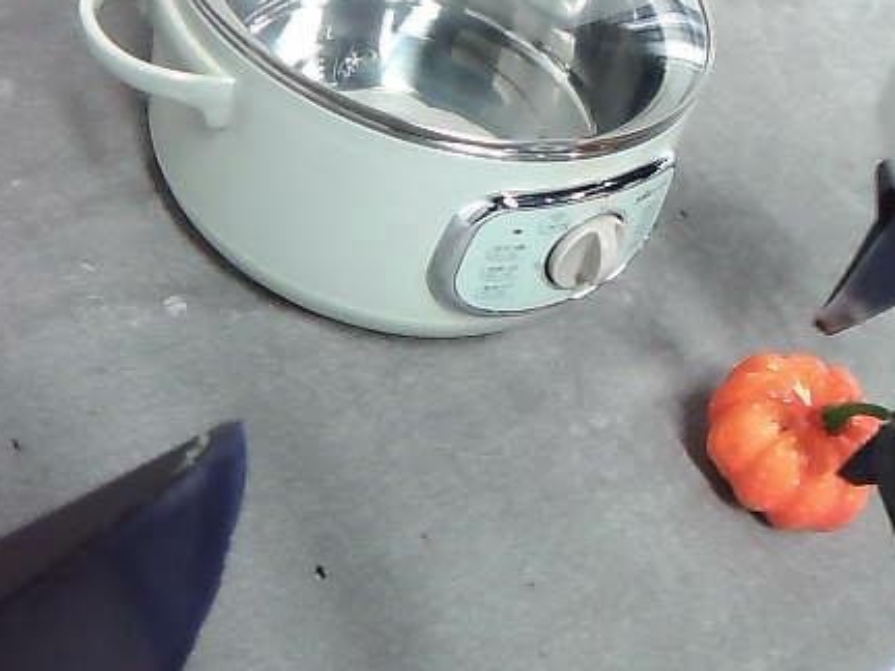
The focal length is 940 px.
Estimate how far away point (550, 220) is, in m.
0.37
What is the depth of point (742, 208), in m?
0.59
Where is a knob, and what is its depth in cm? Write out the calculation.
Location: (585, 257)
Opposite edges: (557, 285), (623, 219)
Span in pixels = √((623 - 557)² + (285 - 219)²) = 93 px
Actual span ≈ 4.0 cm
Depth = focal length × actual span / span in pixels = 940 × 4.0 / 93 = 40.4 cm
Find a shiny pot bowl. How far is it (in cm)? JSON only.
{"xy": [419, 79], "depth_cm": 53.6}
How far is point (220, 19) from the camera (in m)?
0.34
